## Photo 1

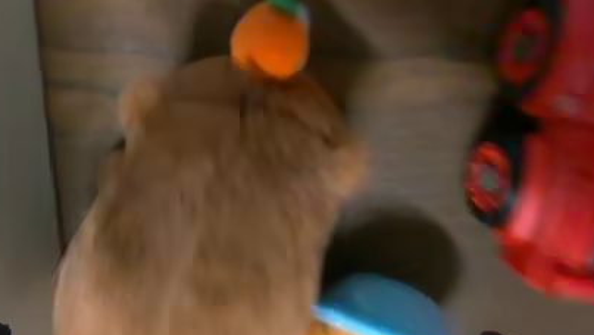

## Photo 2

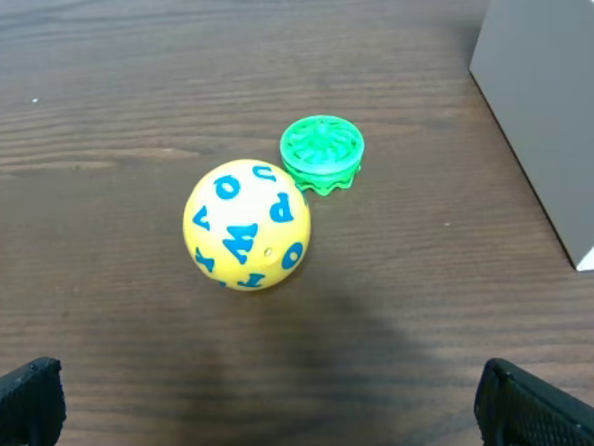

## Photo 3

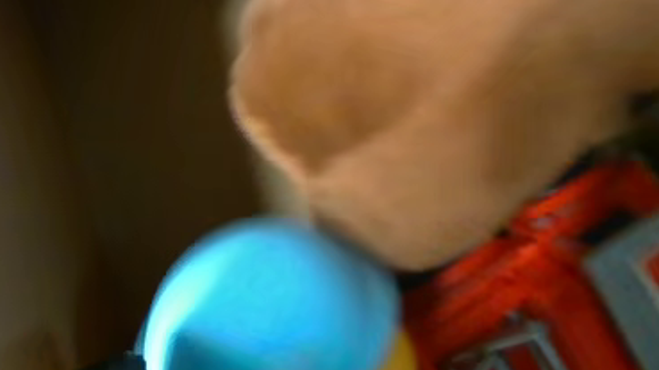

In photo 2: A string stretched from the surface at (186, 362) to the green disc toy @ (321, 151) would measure 145 mm.
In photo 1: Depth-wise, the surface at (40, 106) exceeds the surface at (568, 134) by 33 mm.
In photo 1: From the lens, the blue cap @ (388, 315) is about 156 mm away.
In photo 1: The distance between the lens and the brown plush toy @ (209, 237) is 113 mm.
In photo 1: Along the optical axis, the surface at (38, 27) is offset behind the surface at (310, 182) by 42 mm.
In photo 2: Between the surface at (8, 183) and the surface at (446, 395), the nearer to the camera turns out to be the surface at (446, 395).
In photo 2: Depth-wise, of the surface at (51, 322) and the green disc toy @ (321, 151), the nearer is the surface at (51, 322).
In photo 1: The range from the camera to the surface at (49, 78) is 177 mm.
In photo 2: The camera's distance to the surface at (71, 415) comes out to 195 mm.
